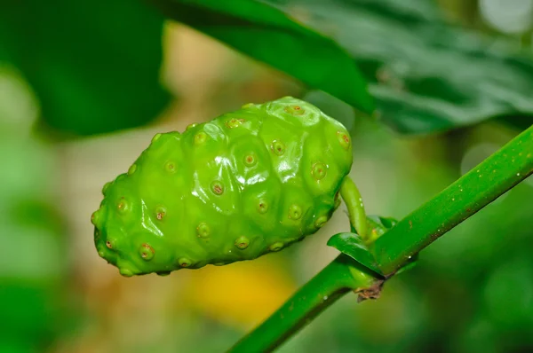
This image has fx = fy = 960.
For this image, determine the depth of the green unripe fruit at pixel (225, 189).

Close to 20.8 cm.

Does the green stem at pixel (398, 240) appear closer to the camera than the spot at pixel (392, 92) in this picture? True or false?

True

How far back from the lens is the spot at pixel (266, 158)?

21.1 cm or so.

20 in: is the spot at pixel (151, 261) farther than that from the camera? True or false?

False

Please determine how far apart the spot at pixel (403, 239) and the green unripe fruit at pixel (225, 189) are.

I get 4.0 cm.

